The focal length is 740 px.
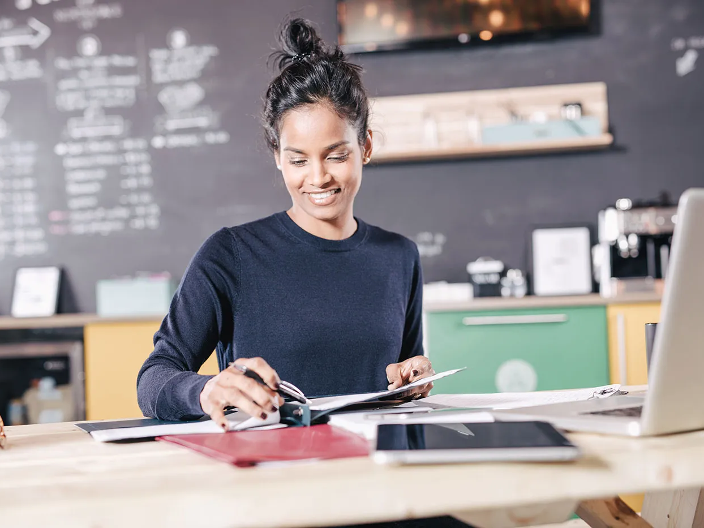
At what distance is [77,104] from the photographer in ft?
12.3

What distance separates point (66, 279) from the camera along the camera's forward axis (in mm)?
3721

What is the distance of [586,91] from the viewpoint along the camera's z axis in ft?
11.3

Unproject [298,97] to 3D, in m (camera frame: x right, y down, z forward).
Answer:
(-0.11, -0.33, 1.46)

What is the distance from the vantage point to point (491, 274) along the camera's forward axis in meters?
3.32

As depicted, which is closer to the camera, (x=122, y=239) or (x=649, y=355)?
(x=649, y=355)

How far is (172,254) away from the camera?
3682mm

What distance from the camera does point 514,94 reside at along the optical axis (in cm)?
349

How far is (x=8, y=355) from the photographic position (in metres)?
3.22

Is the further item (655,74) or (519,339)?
(655,74)

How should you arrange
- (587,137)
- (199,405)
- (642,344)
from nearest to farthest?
1. (199,405)
2. (642,344)
3. (587,137)

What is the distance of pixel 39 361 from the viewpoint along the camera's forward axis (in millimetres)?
3230

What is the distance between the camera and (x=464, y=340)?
9.68 feet

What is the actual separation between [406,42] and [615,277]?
4.81 feet

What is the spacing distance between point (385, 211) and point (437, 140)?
426 millimetres

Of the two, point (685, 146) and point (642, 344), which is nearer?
point (642, 344)

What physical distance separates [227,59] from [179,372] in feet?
9.29

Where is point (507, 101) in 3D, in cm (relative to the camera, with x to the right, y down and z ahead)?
(74, -77, 350)

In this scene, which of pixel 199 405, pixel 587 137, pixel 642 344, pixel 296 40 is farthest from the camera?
pixel 587 137

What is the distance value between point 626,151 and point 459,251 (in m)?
0.92

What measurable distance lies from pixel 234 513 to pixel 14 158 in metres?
3.64

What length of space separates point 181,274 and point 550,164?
6.16 ft

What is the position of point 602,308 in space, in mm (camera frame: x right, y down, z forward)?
(993, 177, 2905)
